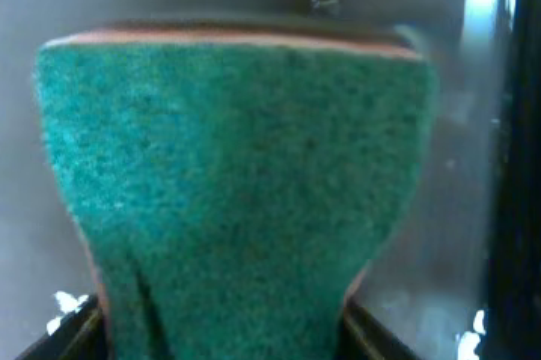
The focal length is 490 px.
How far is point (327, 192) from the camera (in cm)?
6.8
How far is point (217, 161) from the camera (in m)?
0.07
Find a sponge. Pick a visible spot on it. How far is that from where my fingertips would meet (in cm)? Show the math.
Where the fingertips would meet: pixel (217, 322), depth ≈ 9.5 cm
Sponge: pixel (234, 136), depth ≈ 6.6 cm
Ahead = object depth - fingertip depth = 6.6 - 9.5 = -2.9 cm
Right of the fingertips ≈ 0.2 cm
Down from the fingertips ≈ -3.6 cm
Total distance = √(ahead² + right² + down²) = √((-2.9)² + 0.2² + (-3.6)²) = 4.6 cm
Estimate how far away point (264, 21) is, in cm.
8.8
